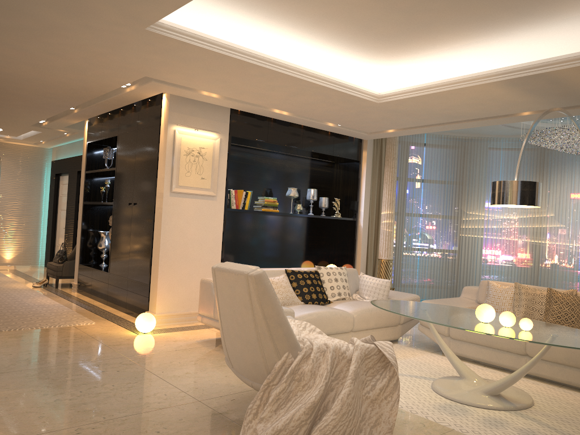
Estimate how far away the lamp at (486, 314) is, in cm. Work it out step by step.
Edge pixels: (475, 313), (495, 313)
Actual size ≈ 15.9 cm
Apparent size = 495 − 475 = 20 px
Focal length ≈ 500 px
Distance from the camera = focal length × actual size ÷ apparent size = 500 × 15.9 ÷ 20 = 397.5 cm
